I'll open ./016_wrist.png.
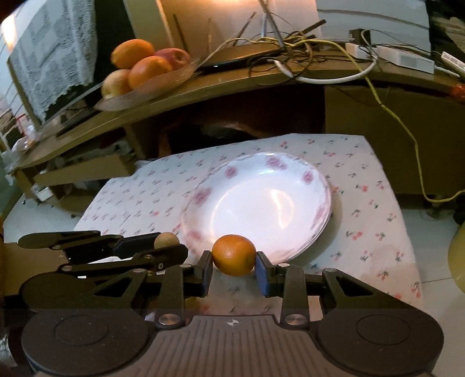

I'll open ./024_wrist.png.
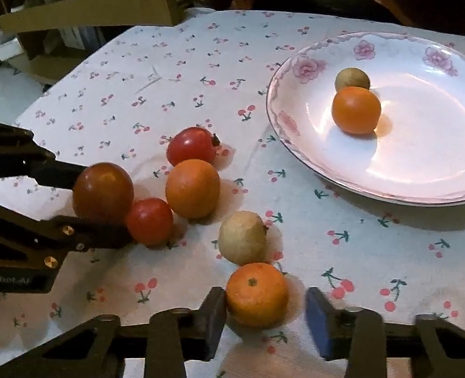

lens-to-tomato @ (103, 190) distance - 193 mm
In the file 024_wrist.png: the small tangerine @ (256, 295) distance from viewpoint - 126 mm
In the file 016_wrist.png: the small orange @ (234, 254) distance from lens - 132 mm
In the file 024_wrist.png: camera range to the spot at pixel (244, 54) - 319 mm
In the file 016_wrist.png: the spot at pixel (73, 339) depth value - 37 mm
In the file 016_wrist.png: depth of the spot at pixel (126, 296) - 63 mm
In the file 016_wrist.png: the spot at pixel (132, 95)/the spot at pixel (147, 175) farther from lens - the spot at pixel (147, 175)
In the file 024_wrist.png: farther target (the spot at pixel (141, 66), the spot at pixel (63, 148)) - the spot at pixel (141, 66)
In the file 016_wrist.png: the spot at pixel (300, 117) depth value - 415 mm
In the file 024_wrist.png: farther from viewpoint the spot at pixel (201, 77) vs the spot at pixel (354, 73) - the spot at pixel (201, 77)
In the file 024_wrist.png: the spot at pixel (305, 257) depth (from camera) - 175 mm
